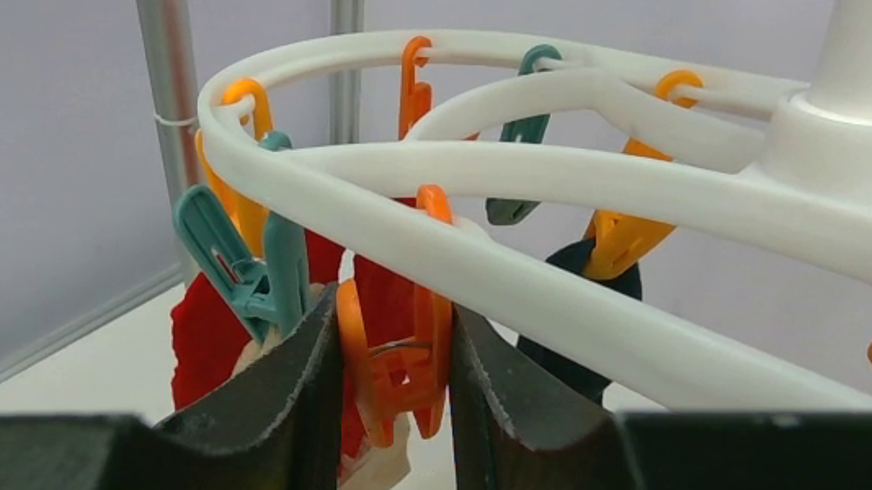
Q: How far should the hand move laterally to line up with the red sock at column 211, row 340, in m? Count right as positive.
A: -0.059
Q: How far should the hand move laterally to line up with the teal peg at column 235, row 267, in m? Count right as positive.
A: -0.043
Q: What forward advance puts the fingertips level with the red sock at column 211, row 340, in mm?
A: 20
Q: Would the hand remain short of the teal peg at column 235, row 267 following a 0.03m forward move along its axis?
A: No.
